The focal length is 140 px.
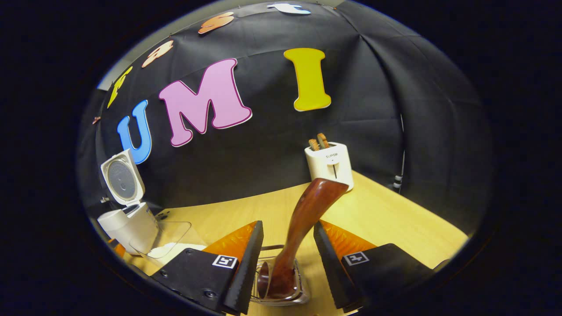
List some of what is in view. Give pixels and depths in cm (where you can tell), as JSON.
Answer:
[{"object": "rice cooker", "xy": [127, 220]}, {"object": "wire chopstick holder", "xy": [288, 302]}, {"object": "brown wooden spoon", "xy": [307, 220], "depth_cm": 9.6}, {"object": "white toaster", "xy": [330, 164], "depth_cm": 37.0}, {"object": "rice box", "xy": [169, 241]}]

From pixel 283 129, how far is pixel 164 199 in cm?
72.7

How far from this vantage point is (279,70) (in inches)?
16.07

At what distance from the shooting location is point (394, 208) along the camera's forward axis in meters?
0.251

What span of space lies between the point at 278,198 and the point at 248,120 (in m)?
0.346

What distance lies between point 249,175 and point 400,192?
2.273ft

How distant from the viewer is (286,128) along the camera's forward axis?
50.4 cm

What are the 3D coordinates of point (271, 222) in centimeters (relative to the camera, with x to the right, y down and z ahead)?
(-3.3, 19.8, 37.1)

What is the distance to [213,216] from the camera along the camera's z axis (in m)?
0.472

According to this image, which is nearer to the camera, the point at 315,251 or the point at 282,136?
the point at 315,251

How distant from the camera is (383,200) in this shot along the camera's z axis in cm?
30.0

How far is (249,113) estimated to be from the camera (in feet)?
1.501

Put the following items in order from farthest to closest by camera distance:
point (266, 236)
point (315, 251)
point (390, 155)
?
point (390, 155)
point (266, 236)
point (315, 251)

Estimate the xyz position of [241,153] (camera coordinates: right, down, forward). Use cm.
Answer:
(-15.4, -3.7, 51.4)

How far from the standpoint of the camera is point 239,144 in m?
0.499

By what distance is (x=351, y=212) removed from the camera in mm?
307

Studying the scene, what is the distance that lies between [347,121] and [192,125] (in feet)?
1.955

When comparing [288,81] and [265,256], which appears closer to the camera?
[265,256]
